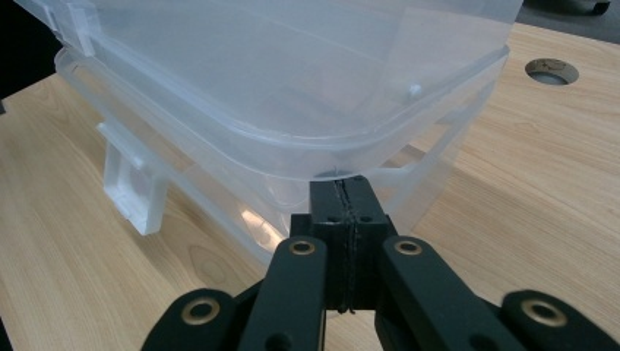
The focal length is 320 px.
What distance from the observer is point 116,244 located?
26.8cm

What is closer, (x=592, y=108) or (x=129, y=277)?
(x=129, y=277)

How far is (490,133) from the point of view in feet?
0.974

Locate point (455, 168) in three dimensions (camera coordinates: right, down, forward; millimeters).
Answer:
(128, -5, 277)

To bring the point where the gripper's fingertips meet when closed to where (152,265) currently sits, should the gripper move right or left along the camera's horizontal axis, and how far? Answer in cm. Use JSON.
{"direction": "left", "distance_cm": 13.4}

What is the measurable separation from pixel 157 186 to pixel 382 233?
0.166 metres

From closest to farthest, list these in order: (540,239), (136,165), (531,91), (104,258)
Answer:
(136,165) < (540,239) < (104,258) < (531,91)

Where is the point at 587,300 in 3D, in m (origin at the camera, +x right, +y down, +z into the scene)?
(0.177, 0.080, 0.201)

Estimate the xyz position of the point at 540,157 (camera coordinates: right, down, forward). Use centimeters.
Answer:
(20.1, -1.6, 27.4)

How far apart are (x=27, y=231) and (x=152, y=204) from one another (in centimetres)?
17.9

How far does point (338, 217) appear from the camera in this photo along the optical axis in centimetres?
8.4

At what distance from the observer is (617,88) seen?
315 mm

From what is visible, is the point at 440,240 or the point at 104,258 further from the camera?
the point at 104,258

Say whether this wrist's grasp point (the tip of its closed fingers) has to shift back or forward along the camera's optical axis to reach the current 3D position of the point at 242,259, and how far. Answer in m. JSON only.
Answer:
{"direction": "forward", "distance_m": 0.135}

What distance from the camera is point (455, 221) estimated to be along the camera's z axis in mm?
246

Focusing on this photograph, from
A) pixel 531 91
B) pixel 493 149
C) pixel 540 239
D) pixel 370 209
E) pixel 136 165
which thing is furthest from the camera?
pixel 531 91

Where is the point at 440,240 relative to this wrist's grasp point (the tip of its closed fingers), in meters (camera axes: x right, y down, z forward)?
(0.090, 0.042, 0.125)

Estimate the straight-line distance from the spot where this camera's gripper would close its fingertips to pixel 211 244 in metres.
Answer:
0.178

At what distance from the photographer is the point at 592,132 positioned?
284 millimetres

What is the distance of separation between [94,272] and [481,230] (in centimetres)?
30.6

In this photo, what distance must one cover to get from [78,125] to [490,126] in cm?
46.0

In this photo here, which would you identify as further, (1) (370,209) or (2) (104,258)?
(2) (104,258)

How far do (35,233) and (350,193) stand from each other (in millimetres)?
324

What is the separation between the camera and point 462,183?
26.6 cm

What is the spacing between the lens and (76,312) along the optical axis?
235 millimetres

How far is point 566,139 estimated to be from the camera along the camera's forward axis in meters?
0.283

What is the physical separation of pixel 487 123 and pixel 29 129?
0.522m
